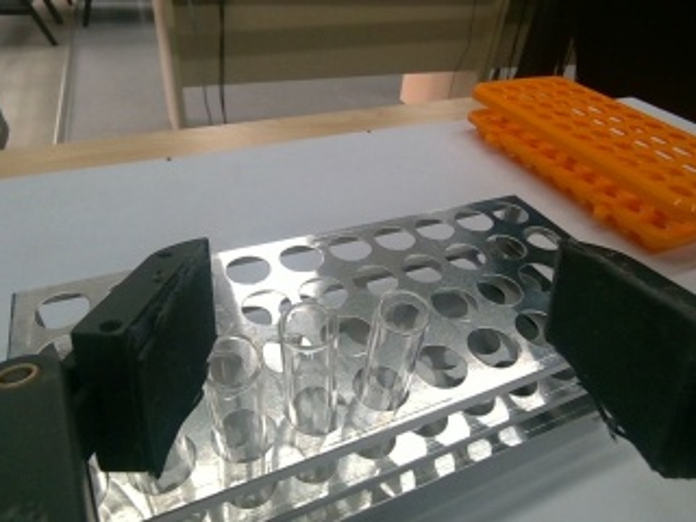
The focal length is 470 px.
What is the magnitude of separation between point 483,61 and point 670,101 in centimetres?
70.5

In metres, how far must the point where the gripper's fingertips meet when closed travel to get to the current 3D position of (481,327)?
0.084

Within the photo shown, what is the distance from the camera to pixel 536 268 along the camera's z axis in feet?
0.691

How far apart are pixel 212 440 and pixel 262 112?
212.0 cm

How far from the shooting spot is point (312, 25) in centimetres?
144.8

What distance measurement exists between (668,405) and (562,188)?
1.236 feet

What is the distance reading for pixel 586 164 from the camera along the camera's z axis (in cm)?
38.0

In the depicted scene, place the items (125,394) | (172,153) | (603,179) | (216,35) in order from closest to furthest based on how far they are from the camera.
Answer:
1. (125,394)
2. (603,179)
3. (172,153)
4. (216,35)

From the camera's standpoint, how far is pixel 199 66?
56.20 inches

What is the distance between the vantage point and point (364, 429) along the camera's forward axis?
0.471ft

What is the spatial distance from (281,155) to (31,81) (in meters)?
2.569

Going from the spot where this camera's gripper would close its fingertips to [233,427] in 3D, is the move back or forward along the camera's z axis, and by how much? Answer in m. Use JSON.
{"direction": "forward", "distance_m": 0.026}

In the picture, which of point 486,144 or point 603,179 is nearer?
point 603,179

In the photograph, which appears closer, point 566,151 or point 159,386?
point 159,386

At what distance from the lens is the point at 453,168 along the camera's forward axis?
1.435ft

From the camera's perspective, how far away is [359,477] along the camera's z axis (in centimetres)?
16.3

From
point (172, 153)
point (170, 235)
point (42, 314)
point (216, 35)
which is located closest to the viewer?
point (42, 314)

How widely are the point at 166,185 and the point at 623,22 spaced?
135.0cm

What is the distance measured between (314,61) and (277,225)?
52.25 inches

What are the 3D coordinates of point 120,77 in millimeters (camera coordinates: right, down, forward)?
(-1207, -975, 2453)

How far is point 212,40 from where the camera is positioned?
1387 millimetres

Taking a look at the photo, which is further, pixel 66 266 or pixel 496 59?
pixel 496 59

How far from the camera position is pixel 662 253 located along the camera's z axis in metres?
0.357

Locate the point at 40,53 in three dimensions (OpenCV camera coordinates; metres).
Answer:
(-1.791, -1.209, 2.666)

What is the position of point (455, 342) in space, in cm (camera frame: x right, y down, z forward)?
(3.9, 3.0, 17.2)

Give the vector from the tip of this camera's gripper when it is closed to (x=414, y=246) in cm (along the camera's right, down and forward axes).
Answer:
(2.4, -0.8, 10.3)

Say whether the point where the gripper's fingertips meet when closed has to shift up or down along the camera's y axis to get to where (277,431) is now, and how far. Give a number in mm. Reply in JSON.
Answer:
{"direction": "down", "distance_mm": 49}
